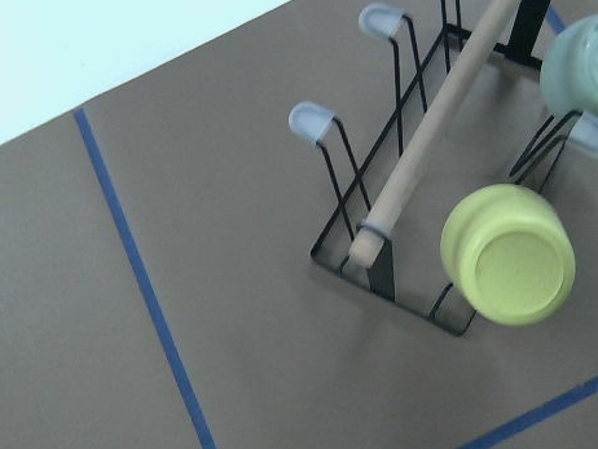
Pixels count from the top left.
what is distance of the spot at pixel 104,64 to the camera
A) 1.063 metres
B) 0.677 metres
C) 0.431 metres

B

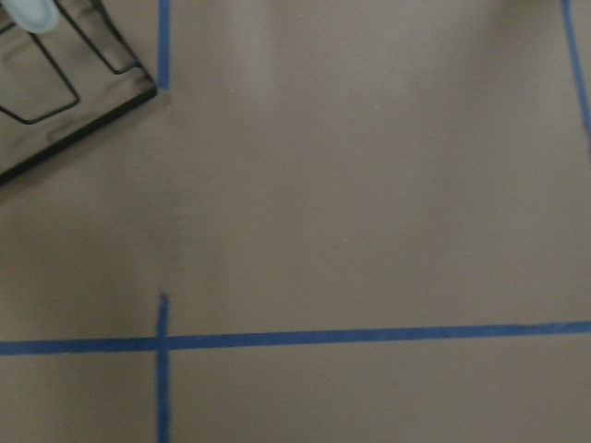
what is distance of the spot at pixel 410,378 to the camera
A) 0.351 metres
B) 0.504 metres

A

